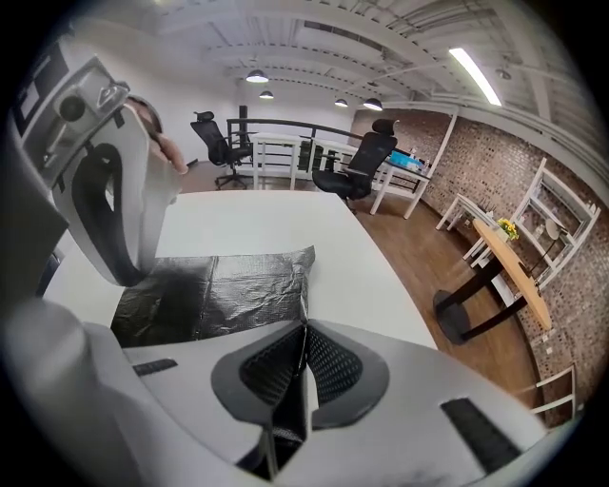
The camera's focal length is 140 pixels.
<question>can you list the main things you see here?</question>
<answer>there's a white table with a shiny black bag or sheet on it, two grippers, office chairs, desks, hanging lamps, a wooden-topped table, a white shelf and some yellow flowers.</answer>
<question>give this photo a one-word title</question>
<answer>workspace</answer>
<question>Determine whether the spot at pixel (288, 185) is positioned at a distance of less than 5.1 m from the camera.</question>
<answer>yep</answer>
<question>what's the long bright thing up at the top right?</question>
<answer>it's a long ceiling light that's switched on.</answer>
